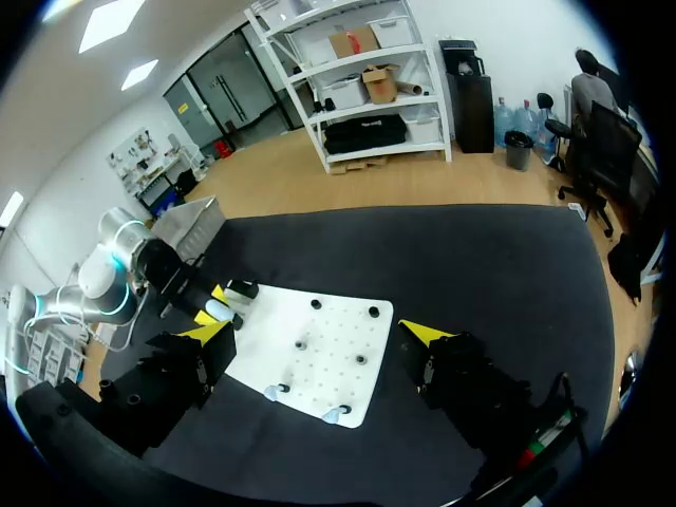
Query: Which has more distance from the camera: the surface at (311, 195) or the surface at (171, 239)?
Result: surface at (311, 195)
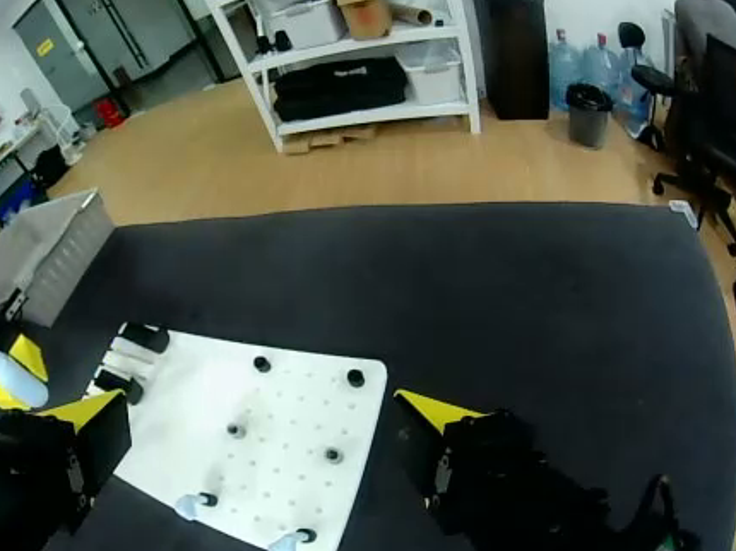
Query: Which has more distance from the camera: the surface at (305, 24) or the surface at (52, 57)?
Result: surface at (52, 57)
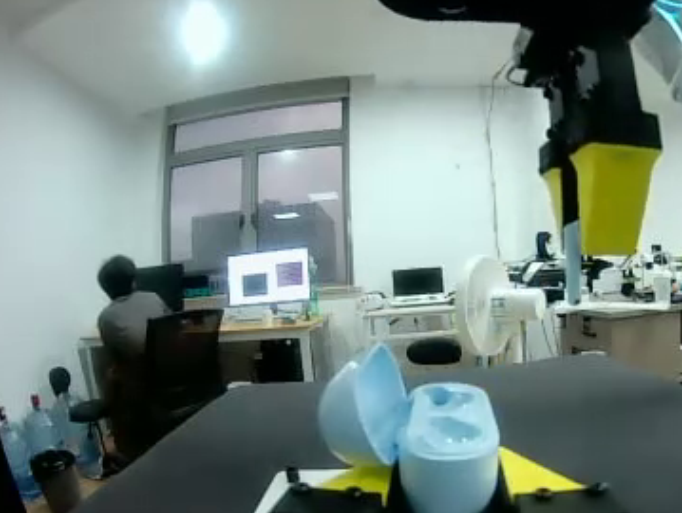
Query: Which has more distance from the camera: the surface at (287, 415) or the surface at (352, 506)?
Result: surface at (287, 415)
